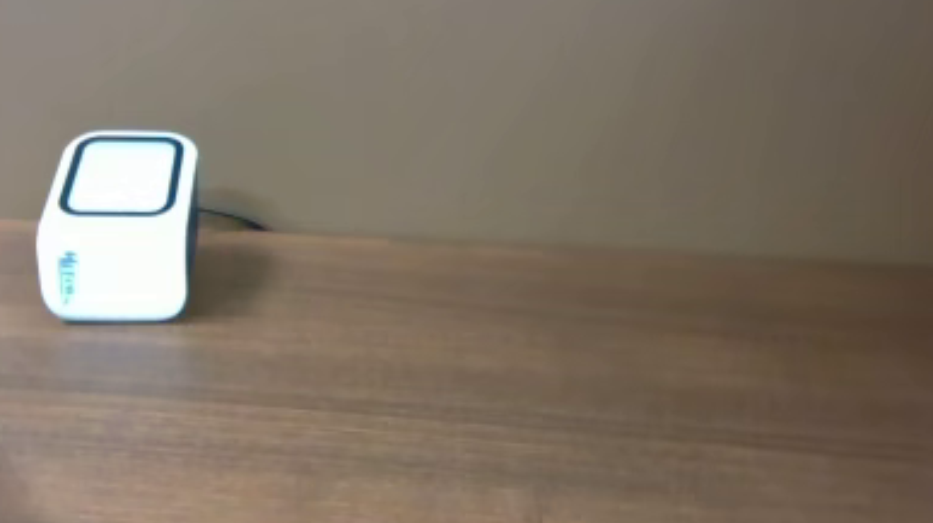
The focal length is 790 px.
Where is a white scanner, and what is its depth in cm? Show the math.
Location: (116, 220)
Opposite edges: (39, 225), (196, 225)
Size in pixels = 196 − 39 = 157 px
Physical size ≈ 9.4 cm
Depth = focal length × physical size / size in pixels = 790 × 9.4 / 157 = 47.3 cm
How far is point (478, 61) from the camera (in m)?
0.569
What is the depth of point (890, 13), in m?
0.543
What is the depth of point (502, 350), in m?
0.486
